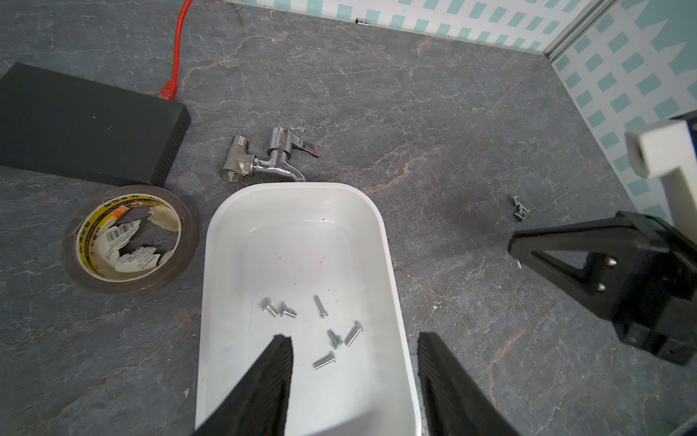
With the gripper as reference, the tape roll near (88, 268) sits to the left.
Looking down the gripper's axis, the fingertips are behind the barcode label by 139 millimeters.
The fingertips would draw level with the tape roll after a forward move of 105 millimeters.
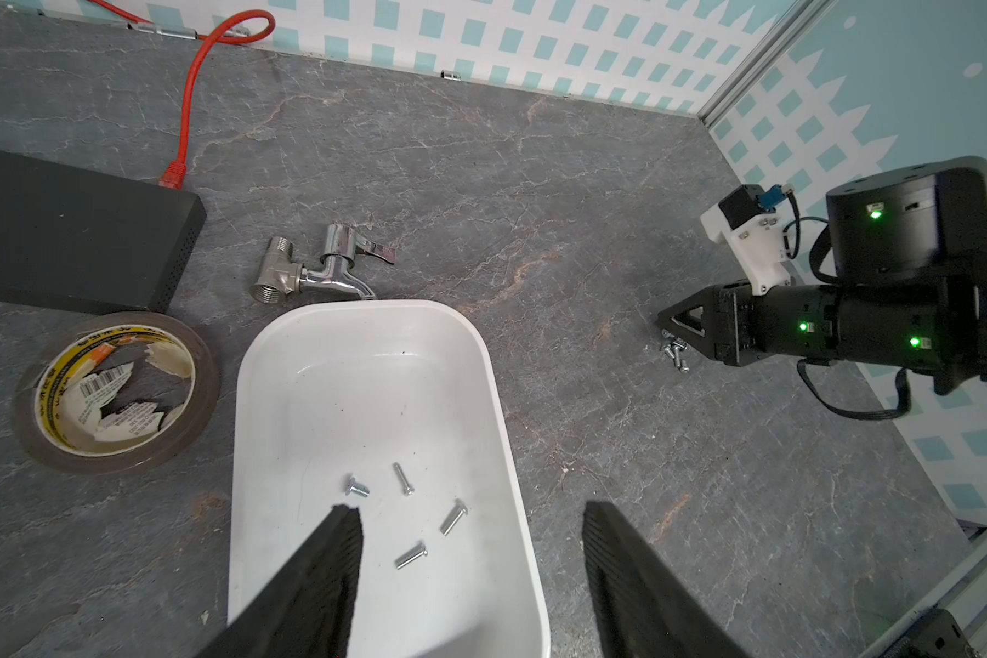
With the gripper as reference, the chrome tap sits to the left.
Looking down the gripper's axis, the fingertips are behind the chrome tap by 215 millimeters.
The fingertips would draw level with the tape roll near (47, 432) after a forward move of 101 millimeters.
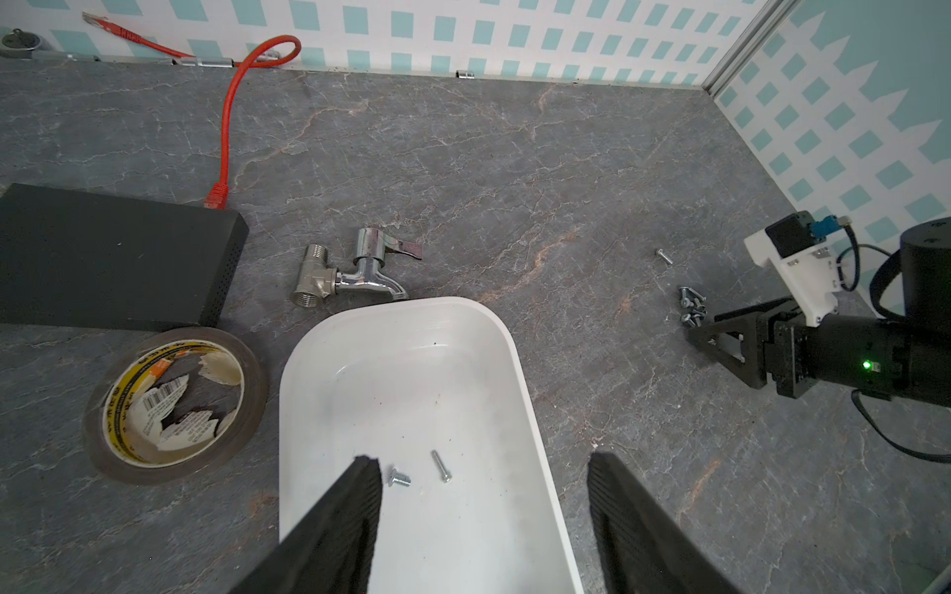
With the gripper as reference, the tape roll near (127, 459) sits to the left.
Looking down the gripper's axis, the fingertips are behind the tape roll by 80 millimeters.
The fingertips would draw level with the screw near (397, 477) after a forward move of 102 millimeters.
